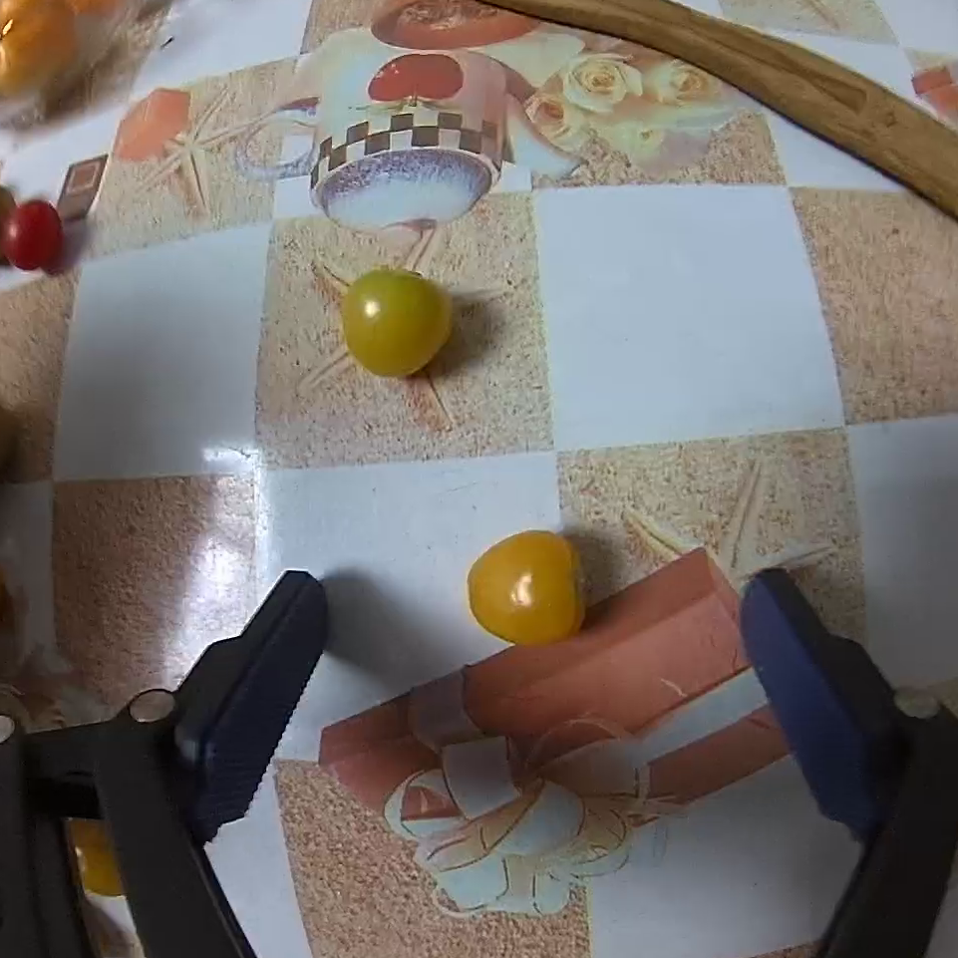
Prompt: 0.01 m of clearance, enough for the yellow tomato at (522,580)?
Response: no

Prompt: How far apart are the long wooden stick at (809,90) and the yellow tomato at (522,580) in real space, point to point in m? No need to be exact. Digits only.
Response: 0.14

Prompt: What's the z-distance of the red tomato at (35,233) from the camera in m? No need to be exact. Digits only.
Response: 0.13

